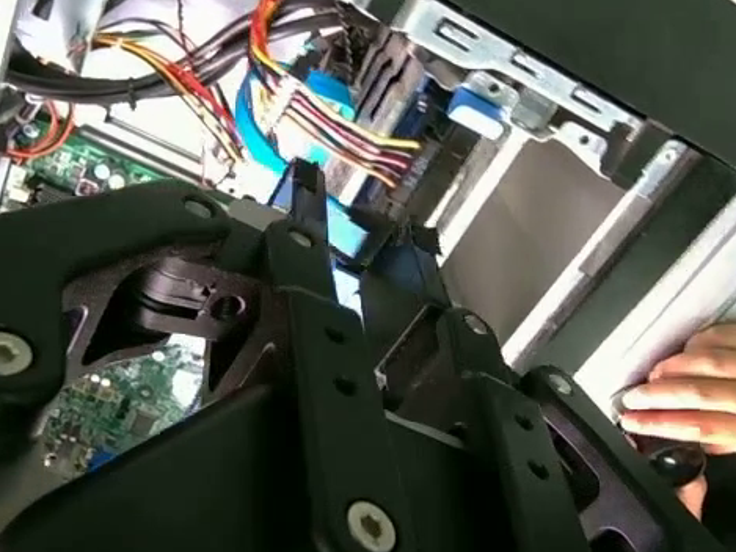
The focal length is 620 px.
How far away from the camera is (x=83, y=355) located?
93 millimetres

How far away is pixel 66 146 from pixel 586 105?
275mm

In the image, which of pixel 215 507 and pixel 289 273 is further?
pixel 289 273

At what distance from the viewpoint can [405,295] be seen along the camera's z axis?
13.4 cm

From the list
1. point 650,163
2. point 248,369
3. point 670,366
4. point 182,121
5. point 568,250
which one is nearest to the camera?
point 248,369

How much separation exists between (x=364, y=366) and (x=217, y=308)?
0.101 ft

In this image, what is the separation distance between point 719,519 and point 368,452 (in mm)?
617

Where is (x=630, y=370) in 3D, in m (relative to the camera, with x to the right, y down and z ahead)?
(0.191, 0.069, 0.468)

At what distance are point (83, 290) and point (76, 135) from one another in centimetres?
29.1

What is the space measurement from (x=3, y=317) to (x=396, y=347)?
0.250ft

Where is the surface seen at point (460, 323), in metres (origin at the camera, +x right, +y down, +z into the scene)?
(0.018, 0.009, 0.123)

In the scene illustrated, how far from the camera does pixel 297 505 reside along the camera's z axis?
67 millimetres

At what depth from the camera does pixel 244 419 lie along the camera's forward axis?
79mm

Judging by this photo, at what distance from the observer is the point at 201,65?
0.276 metres

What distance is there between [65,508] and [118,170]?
316mm

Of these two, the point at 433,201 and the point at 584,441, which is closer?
the point at 584,441

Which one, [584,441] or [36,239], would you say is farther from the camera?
[584,441]

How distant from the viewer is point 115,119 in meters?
0.338

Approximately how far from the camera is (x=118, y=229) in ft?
0.294

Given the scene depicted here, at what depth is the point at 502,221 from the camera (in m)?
0.328

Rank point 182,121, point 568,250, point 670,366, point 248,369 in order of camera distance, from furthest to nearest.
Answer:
1. point 670,366
2. point 182,121
3. point 568,250
4. point 248,369

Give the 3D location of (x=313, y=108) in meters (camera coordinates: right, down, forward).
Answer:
(-0.017, -0.053, 0.194)

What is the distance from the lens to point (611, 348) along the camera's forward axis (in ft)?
1.495
